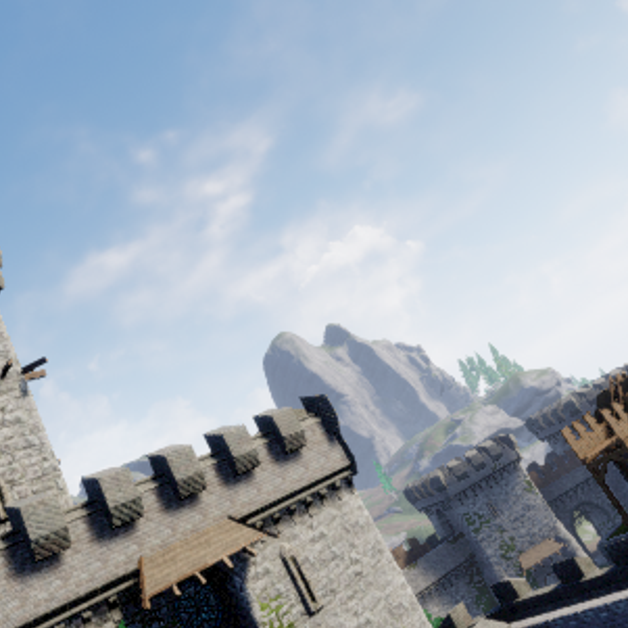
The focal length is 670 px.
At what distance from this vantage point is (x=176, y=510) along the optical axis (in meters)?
25.8

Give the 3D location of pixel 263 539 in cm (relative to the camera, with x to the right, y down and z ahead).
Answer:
(-228, 909, 2790)

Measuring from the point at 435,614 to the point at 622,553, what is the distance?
47.4m

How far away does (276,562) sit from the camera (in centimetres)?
2786

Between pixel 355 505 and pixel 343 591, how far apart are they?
4034 millimetres

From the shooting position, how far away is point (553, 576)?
266 ft

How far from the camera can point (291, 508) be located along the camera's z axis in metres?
29.3

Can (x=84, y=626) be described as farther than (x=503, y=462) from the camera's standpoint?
No

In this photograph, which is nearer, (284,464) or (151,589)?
(151,589)

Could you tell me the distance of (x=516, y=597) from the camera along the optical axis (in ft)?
122

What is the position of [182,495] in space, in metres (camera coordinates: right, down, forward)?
(-5.28, 6.97, 25.96)

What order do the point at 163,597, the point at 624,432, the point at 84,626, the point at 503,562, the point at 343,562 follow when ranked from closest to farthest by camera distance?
the point at 84,626 → the point at 163,597 → the point at 343,562 → the point at 624,432 → the point at 503,562

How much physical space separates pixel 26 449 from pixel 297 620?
44.9ft

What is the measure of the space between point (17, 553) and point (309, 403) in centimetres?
1551

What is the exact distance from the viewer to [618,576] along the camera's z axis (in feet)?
109

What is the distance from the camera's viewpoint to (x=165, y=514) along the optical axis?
25.5m

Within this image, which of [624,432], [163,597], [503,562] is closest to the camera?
[163,597]

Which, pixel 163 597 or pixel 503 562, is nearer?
pixel 163 597

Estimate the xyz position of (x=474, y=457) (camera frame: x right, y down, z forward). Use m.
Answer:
(17.66, 16.29, 81.68)

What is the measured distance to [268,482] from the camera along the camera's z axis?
29163 mm

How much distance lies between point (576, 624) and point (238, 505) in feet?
48.8

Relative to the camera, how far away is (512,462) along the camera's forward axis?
3264 inches

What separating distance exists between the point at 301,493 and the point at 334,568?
3267mm
